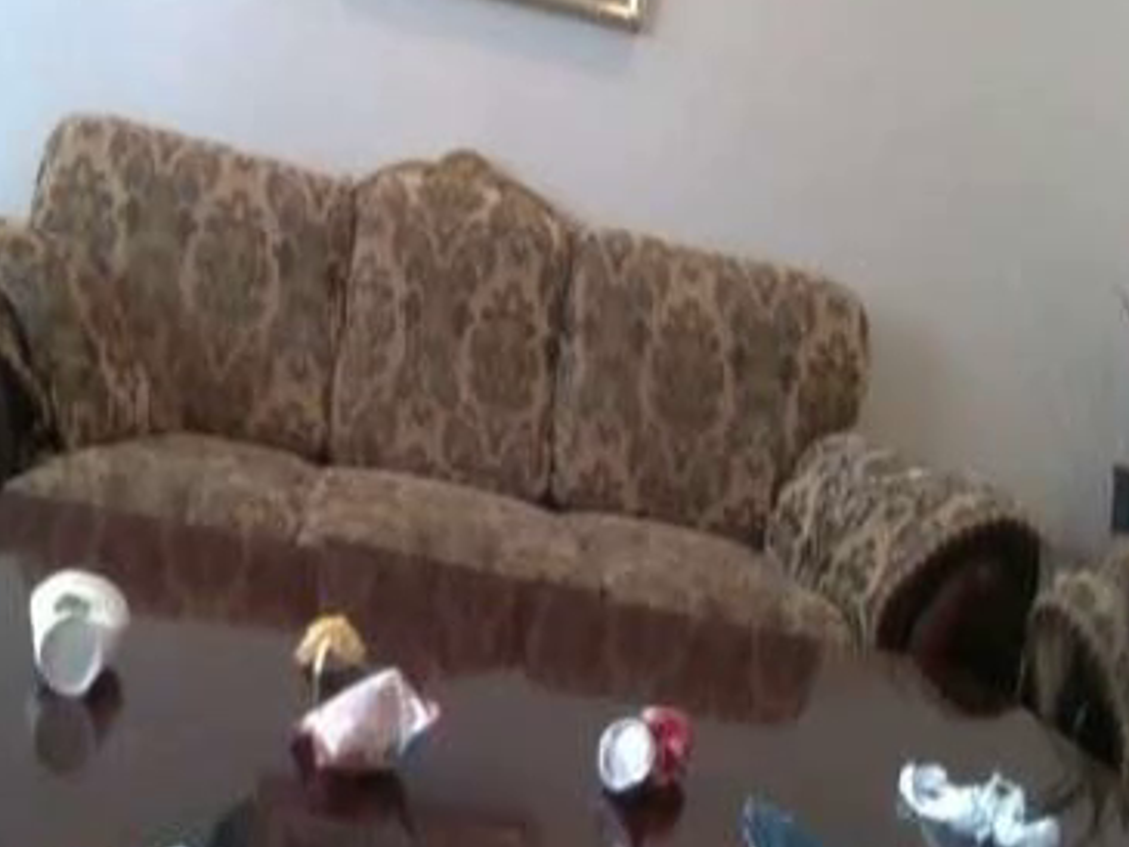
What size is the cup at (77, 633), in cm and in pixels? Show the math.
Physical size: about 7.6 cm
Endpoints: (32, 633), (122, 633)
Apparent size = 122 - 32 = 90 px
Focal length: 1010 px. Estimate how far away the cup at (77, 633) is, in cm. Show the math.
Distance = focal length * physical size / apparent size = 1010 * 7.6 / 90 = 85.3 cm
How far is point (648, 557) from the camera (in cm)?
206.1
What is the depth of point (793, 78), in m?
2.72
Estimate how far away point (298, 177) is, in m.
2.46
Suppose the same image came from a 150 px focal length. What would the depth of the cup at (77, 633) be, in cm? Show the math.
Distance = focal length * physical size / apparent size = 150 * 7.6 / 90 = 12.7 cm
